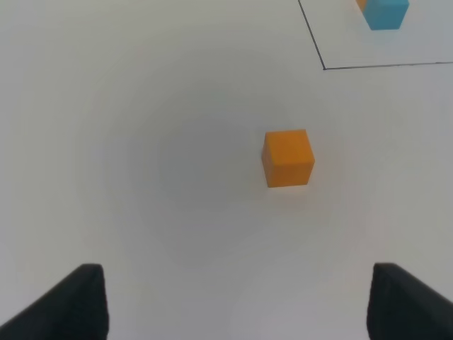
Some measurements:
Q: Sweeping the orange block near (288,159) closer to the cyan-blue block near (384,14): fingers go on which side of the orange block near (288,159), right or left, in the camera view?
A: left
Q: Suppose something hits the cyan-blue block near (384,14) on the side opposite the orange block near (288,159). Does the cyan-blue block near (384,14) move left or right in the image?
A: left
